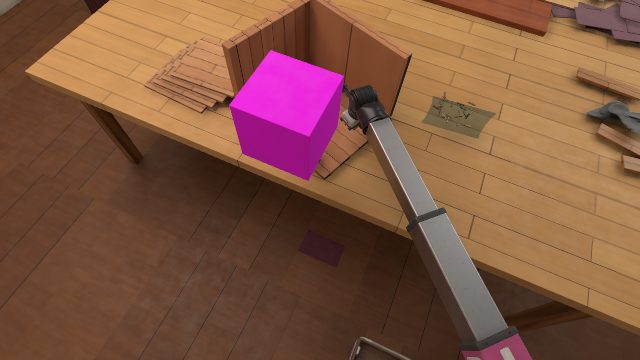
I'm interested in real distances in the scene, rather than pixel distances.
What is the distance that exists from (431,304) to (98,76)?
5.919ft

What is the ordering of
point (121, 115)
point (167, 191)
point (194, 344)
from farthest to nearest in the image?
1. point (167, 191)
2. point (194, 344)
3. point (121, 115)

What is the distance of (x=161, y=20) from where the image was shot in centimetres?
161.8

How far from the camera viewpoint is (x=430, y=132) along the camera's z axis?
1369 millimetres

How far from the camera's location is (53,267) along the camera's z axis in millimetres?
1799

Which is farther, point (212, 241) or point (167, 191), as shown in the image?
point (167, 191)

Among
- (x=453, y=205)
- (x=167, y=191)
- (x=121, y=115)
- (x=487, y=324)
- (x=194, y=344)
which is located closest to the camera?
(x=487, y=324)

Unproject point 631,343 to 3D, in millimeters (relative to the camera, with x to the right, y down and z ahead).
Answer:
(1496, 785, 1727)

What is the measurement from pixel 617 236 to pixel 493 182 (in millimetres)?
419

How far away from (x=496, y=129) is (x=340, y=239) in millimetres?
938

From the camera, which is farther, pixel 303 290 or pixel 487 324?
pixel 303 290

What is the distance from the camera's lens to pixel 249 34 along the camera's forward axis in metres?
1.145

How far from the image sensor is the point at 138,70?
57.75 inches

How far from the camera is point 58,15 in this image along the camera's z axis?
2.696 meters

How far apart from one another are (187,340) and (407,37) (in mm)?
1713

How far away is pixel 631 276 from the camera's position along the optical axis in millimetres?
1126

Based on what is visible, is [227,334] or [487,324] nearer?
[487,324]

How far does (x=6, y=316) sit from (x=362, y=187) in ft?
5.842

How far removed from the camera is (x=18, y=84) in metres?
2.360

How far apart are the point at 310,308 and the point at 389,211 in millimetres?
804

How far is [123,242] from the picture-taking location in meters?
1.874

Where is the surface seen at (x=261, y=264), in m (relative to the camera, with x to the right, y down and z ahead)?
(-0.300, 0.434, 1.845)

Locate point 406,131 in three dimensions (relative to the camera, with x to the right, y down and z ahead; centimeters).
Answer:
(32.9, -18.4, 136.7)
